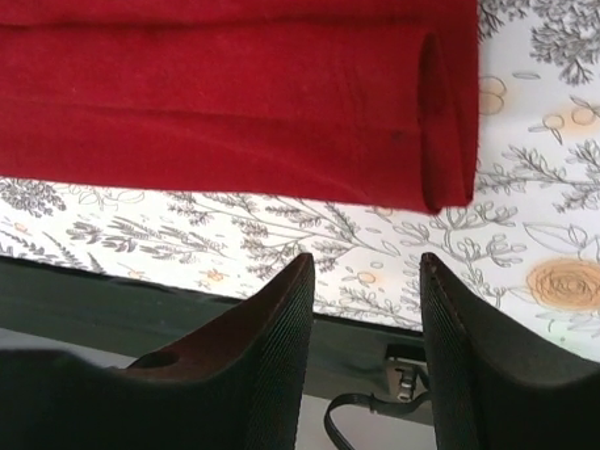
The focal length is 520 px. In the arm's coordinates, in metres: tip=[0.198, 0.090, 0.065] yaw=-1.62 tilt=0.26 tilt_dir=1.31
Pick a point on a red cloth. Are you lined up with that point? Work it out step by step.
Red cloth: at (234, 33)
Where the gripper would land: (398, 164)
Offset right in the image ≈ -0.054 m
Offset up in the image ≈ 0.039 m
Image right, in the arm's axes = (cos(yaw), sin(yaw)) = (cos(-1.62), sin(-1.62)) = (-0.049, -0.999)
Image up, in the arm's axes = (-sin(yaw), cos(yaw)) = (0.999, -0.049)
Move = offset right · image right + offset up · image up = -0.054 · (-0.049, -0.999) + 0.039 · (0.999, -0.049) = (0.042, 0.052) m
Goal = tip + move = (0.198, 0.090) + (0.042, 0.052) = (0.240, 0.142) m
Length of the move = √(0.042² + 0.052²) = 0.067 m
Lined up (within 0.02 m)? 0.067 ≥ 0.02, so no
